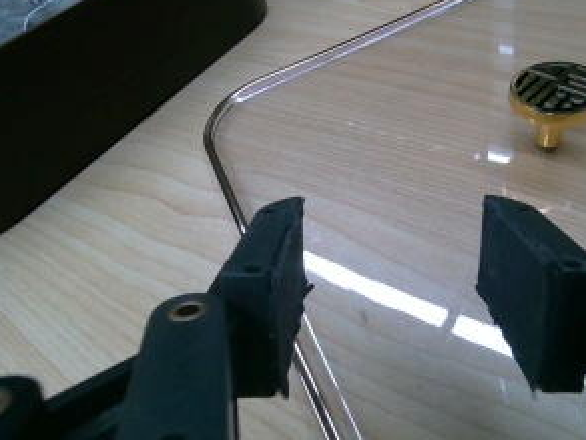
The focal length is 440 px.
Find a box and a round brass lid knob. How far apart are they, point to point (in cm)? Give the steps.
Box: at (33, 109), depth ≈ 18.9 cm
Round brass lid knob: at (556, 93), depth ≈ 15.5 cm
Gap across the image ≈ 21.3 cm
Depth gap = 18.9 − 15.5 = 3.4 cm
Distance = √(gap across the image² + depth gap²) = √(21.3² + 3.4²) = 21.6 cm
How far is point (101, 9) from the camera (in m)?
0.199
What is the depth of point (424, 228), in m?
0.161
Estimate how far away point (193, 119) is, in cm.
23.0
